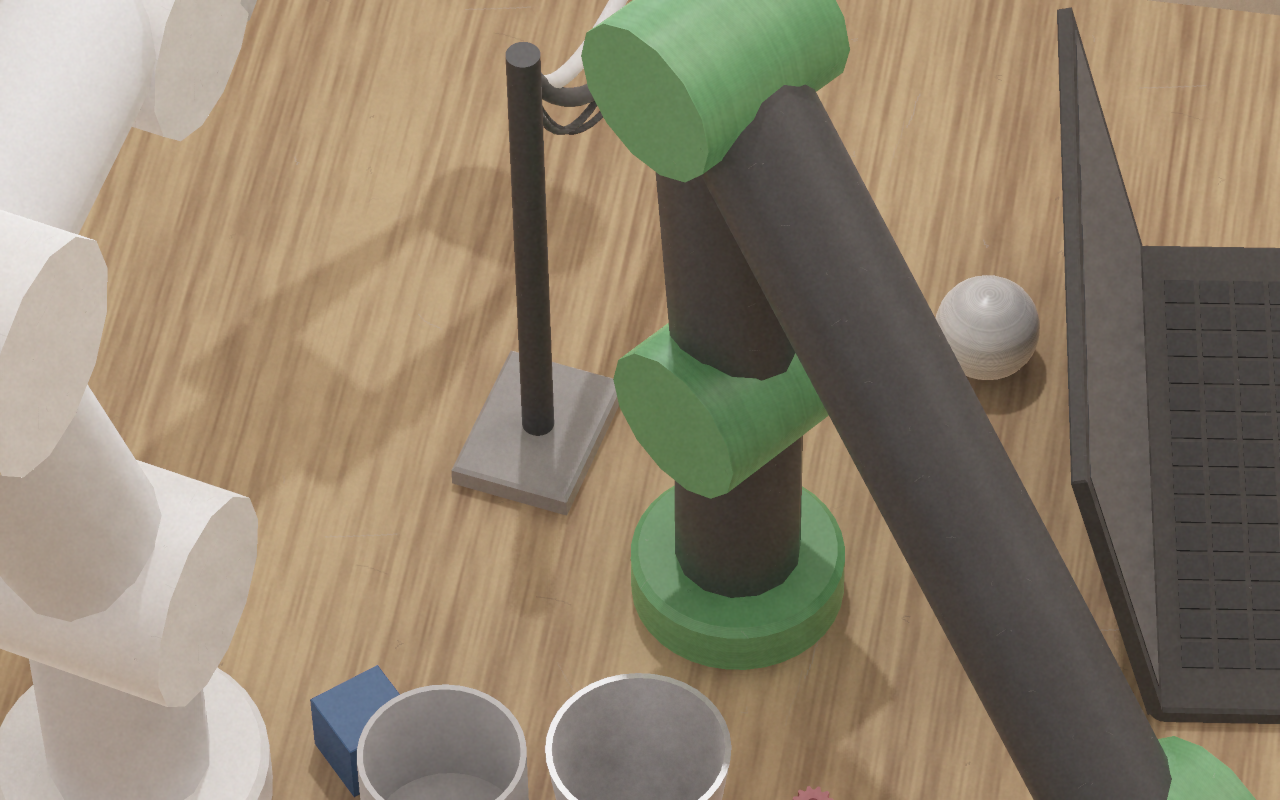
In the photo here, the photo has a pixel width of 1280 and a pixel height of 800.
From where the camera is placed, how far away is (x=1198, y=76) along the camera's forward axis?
2.893 m

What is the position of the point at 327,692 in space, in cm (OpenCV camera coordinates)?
(-15.9, 14.8, 257.5)

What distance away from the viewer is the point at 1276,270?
9.134 feet

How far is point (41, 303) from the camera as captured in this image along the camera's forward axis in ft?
6.920

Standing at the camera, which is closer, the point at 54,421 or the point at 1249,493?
the point at 54,421

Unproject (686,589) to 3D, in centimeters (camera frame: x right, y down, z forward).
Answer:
(2.4, 9.8, 262.0)

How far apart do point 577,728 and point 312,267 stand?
1.388 feet

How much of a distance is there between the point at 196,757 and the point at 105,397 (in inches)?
11.55

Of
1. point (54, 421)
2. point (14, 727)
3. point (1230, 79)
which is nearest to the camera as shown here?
point (54, 421)

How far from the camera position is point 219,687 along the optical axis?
8.476 ft

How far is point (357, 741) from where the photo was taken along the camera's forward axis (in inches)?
100.59

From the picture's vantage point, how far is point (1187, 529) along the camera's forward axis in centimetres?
266.9

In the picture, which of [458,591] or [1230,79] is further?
[1230,79]

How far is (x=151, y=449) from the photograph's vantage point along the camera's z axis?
272.8 cm

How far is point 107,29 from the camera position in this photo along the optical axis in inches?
93.11

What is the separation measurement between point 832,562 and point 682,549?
8.0cm

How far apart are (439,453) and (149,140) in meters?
0.285
